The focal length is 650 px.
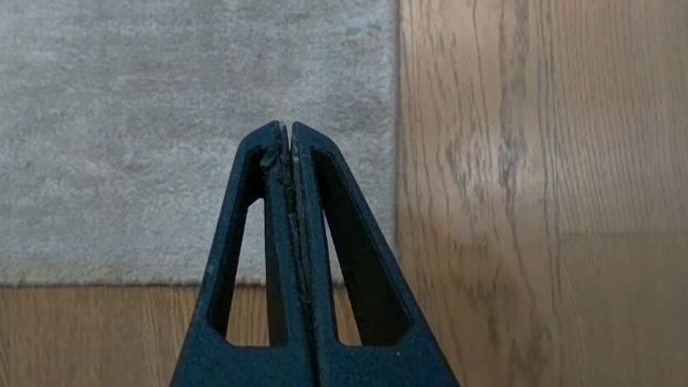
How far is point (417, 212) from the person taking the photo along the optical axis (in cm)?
62.5

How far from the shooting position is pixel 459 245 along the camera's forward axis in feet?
2.066

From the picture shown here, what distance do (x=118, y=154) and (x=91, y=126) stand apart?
0.123 ft

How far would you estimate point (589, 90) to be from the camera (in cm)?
64.3

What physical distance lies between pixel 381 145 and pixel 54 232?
316 mm

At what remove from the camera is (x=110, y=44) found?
1.911ft

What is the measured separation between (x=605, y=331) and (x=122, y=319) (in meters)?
0.448

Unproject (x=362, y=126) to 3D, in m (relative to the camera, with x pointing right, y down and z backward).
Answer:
(0.014, -0.061, -0.605)

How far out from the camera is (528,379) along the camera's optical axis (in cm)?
63.6

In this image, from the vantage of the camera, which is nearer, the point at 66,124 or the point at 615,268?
the point at 66,124

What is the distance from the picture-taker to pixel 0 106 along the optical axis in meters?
0.570

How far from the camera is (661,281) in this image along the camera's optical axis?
650 millimetres

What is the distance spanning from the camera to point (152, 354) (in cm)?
59.5

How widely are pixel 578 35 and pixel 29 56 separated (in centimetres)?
51.6

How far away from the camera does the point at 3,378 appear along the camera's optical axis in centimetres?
57.9

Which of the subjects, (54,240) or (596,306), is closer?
(54,240)

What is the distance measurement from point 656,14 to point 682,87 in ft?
0.236

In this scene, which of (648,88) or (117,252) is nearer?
(117,252)

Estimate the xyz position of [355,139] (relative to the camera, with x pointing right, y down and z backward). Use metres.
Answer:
(0.008, -0.048, -0.601)

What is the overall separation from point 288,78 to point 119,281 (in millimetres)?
246

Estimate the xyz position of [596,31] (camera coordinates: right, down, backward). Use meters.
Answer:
(0.229, -0.150, -0.644)
